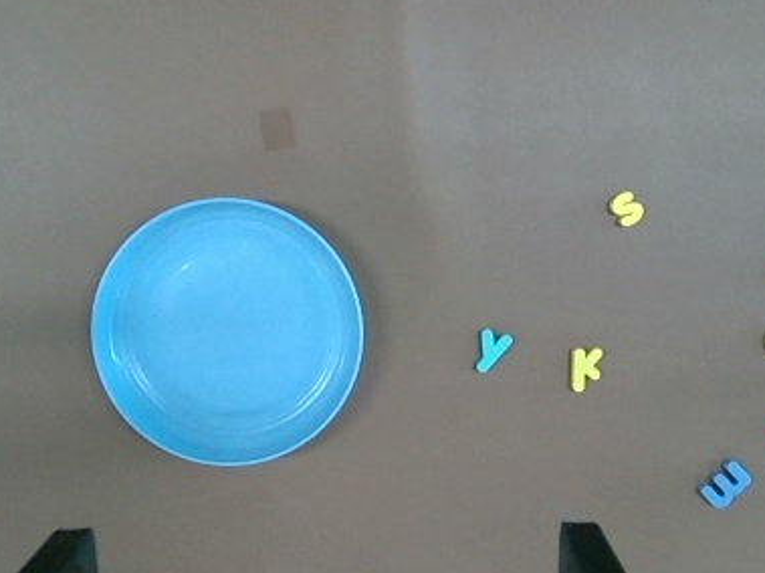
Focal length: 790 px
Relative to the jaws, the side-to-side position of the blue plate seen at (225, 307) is 10.8 centimeters to the left.
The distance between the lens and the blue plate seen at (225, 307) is 58.6 centimeters.
